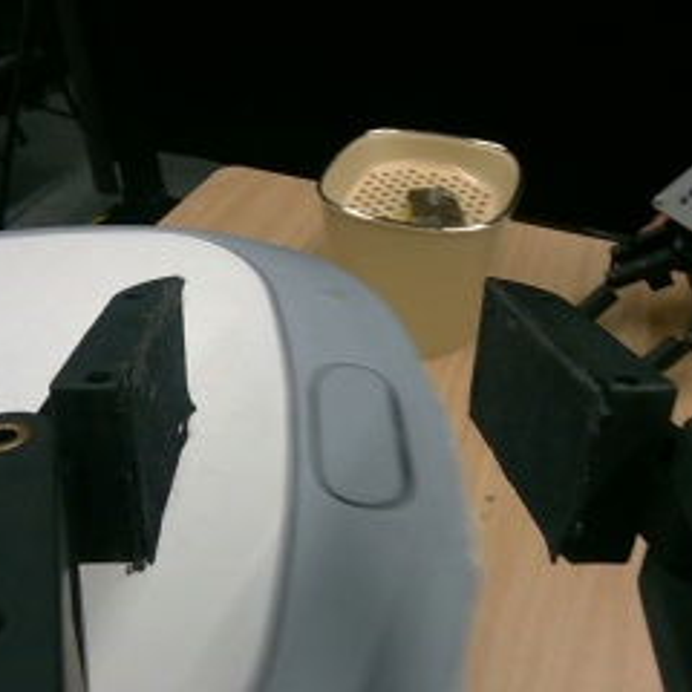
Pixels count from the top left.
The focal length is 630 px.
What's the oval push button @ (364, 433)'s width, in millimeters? 20 mm
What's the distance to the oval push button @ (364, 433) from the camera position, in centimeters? 14.0 cm
